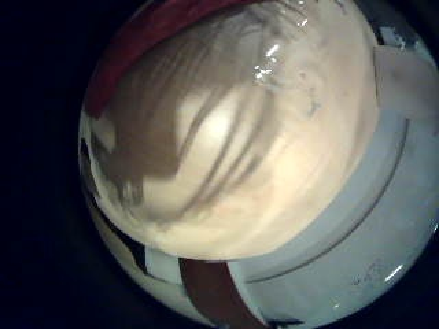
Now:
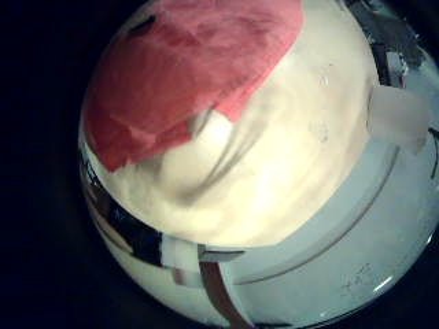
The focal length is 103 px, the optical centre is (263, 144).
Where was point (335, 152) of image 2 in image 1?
[344, 132]
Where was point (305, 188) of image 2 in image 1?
[295, 200]
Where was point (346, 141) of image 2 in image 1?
[359, 113]
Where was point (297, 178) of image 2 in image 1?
[270, 191]
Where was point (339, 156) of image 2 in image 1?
[351, 139]
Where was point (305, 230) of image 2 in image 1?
[315, 225]
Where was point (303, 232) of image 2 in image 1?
[313, 227]
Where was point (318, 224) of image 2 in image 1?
[329, 217]
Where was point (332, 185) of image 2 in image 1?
[342, 182]
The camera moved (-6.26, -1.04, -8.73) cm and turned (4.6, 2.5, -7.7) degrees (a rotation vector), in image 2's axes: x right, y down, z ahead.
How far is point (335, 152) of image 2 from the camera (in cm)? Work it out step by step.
Match in image 1: (344, 132)
Lens distortion: too large to triangulate
Estimated depth ≈ 19.4 cm
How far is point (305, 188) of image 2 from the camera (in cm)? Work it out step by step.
Match in image 1: (295, 200)
Lens distortion: too large to triangulate
Estimated depth ≈ 19.7 cm
